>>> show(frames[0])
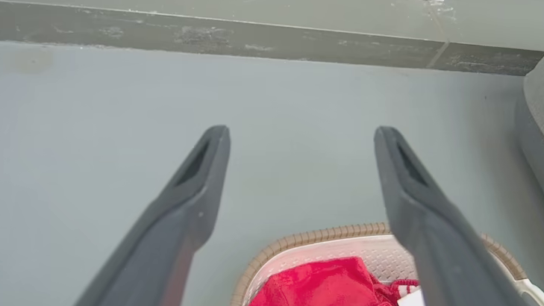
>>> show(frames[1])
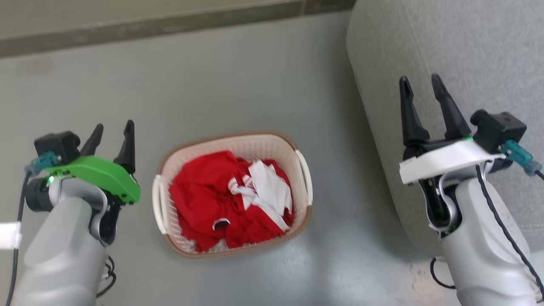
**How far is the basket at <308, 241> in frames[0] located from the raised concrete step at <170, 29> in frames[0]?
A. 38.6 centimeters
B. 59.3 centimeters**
A

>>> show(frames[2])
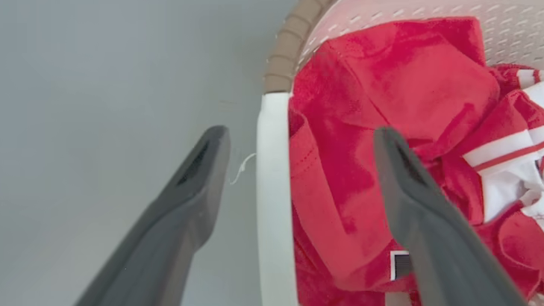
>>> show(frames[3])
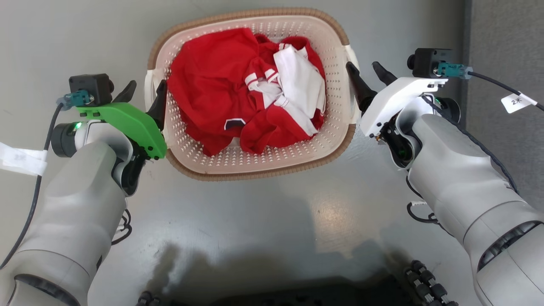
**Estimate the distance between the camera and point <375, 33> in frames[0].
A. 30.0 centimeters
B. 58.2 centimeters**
B

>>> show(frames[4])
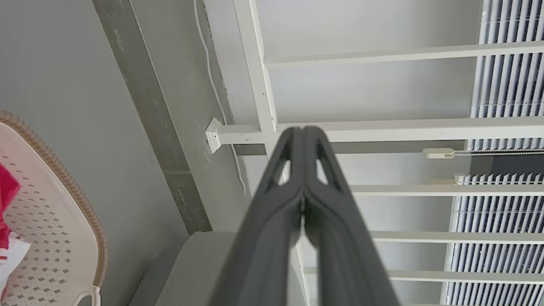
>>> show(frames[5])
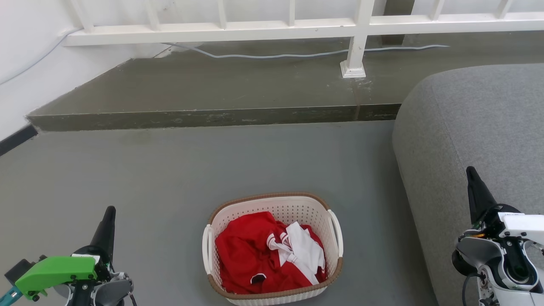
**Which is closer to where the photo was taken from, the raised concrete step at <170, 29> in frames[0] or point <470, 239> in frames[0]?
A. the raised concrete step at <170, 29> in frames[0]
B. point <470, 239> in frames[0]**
B

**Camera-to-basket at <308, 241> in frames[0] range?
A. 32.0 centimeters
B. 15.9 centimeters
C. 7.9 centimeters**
A

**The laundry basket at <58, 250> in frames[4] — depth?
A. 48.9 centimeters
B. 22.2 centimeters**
A

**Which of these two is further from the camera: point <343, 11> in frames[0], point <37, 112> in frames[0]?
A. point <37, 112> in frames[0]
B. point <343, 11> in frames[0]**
B

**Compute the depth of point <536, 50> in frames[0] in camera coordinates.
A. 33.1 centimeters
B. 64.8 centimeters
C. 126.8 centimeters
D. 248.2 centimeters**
B

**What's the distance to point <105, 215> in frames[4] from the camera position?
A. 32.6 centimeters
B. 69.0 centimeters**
B

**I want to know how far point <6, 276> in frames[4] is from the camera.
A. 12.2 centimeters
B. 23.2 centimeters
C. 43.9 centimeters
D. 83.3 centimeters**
C

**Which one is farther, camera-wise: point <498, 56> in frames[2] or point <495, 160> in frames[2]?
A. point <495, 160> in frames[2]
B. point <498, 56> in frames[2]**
B

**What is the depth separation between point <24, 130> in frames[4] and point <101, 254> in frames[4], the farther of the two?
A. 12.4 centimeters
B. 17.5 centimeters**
A

